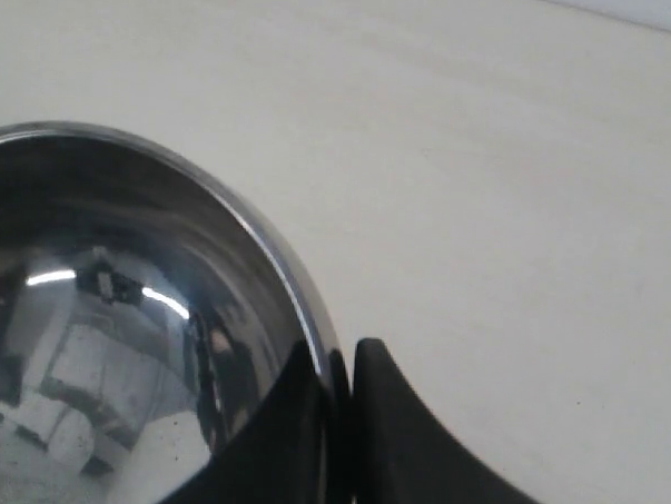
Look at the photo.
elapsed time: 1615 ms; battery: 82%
between the surface at column 462, row 309 and the surface at column 144, row 231 which is further from camera the surface at column 462, row 309
Depth order question: does the surface at column 530, row 25 come after the bowl seen at column 121, row 325 going away from the camera? yes
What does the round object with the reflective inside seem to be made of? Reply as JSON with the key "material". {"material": "metal"}
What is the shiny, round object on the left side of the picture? A metal bowl
Which one is more in the foreground, the surface at column 191, row 130 or the surface at column 405, row 478? the surface at column 405, row 478
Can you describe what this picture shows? A close-up view shows dark gripper fingers at the rim of a shiny metal bowl on a plain, pale surface.
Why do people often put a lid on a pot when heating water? A lid keeps heat in, so the water boils faster.
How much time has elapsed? The elapsed time is 1615 ms.
How far does the camera sit from the surface at column 295, row 359? 10.7 cm
